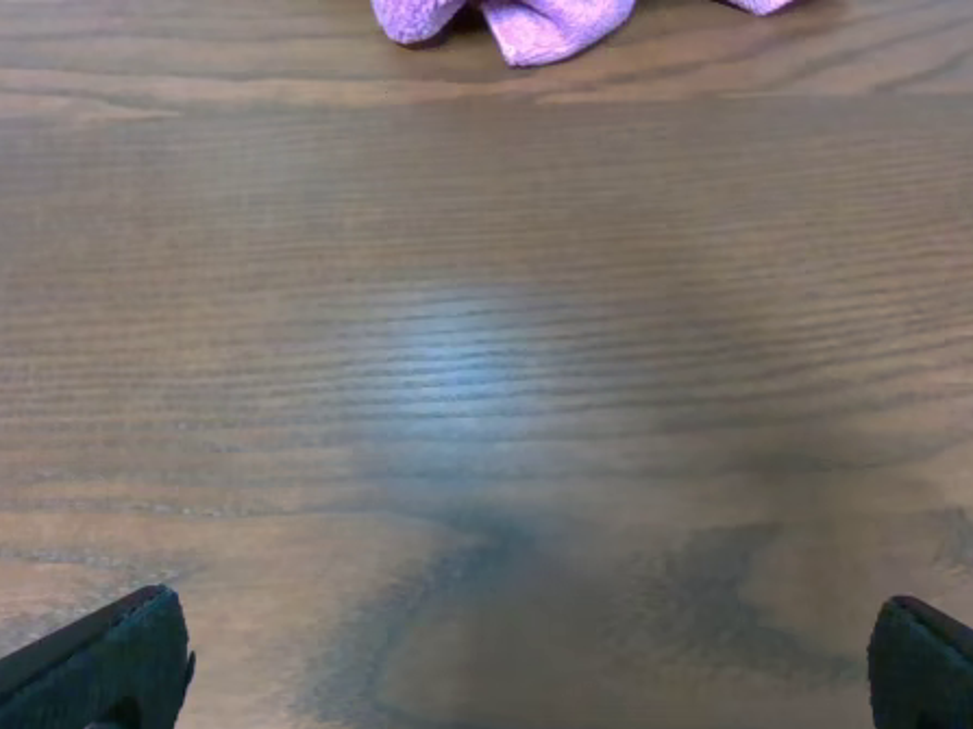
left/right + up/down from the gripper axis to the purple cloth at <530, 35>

0.1 inches to the right, 3.3 inches up

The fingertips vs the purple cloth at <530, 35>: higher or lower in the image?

lower

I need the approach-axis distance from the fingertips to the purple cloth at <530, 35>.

approximately 9.9 inches

